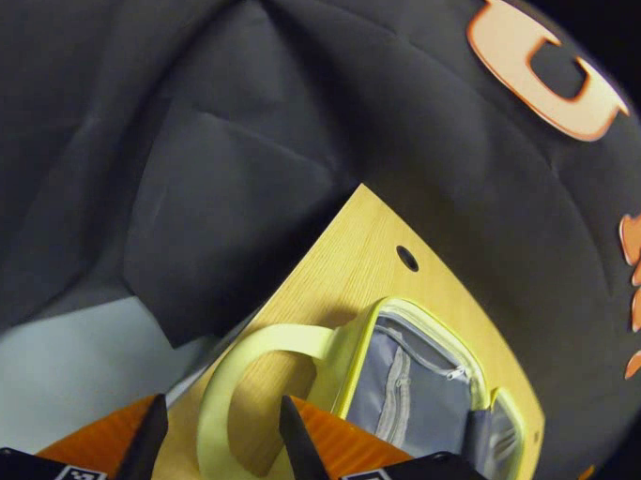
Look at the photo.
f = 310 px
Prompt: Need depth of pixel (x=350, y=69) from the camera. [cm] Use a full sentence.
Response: The range from the camera to pixel (x=350, y=69) is 33.5 cm.

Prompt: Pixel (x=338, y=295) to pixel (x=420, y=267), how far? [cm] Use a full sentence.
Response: The distance from pixel (x=338, y=295) to pixel (x=420, y=267) is 18.8 cm.

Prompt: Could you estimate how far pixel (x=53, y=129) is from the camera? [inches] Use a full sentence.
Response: The camera sees pixel (x=53, y=129) at a depth of 10.1 in.

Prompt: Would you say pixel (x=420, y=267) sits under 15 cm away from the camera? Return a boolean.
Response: false

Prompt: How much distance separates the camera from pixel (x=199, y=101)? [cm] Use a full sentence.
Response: Along the camera's viewing axis, pixel (x=199, y=101) is 39.4 cm out.

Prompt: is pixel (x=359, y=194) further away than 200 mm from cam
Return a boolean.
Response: true

